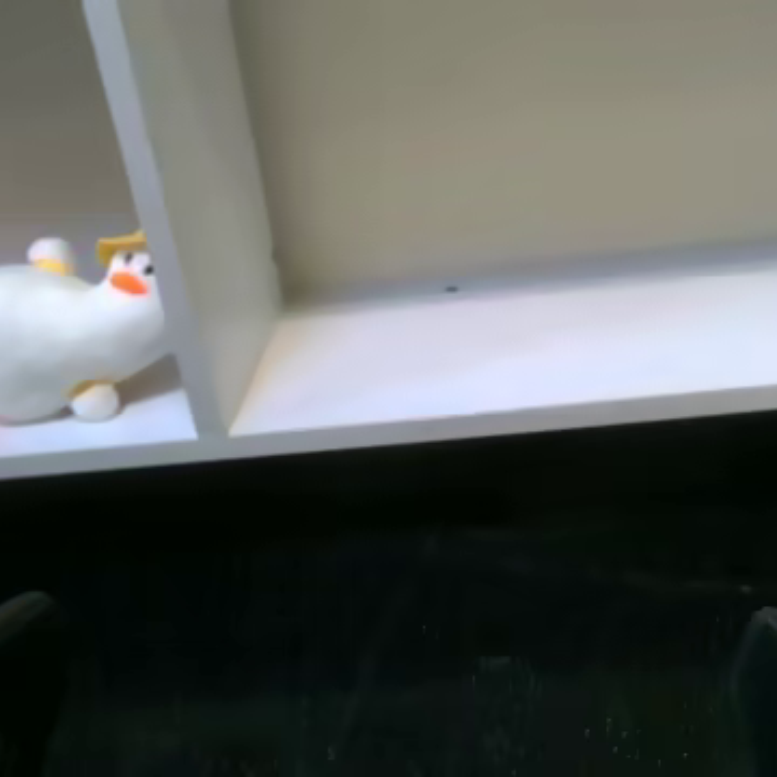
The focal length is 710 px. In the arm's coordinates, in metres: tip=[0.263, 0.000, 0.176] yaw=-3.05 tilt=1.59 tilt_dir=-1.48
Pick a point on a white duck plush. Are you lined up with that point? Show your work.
White duck plush: pixel (52, 337)
Going straight down, the gripper lands: below the picture
Gap right in the picture ≈ -0.170 m
Gap up in the picture ≈ 0.224 m
Picture right, in the arm's axes = (cos(yaw), sin(yaw)) = (cos(-3.05), sin(-3.05)) = (-0.996, -0.091)
Picture up, in the arm's axes = (-sin(yaw), cos(yaw)) = (0.091, -0.996)
Move = gap right * picture right + gap up * picture up = -0.170 * (-0.996, -0.091) + 0.224 * (0.091, -0.996) = (0.190, -0.208) m
Target = tip + move = (0.263, 0.000) + (0.190, -0.208) = (0.453, -0.208) m
Distance to move = sqrt(0.190^2 + (-0.208)^2) = 0.282 m
Lined up (within 0.02 m)? 0.282 >= 0.02, so no
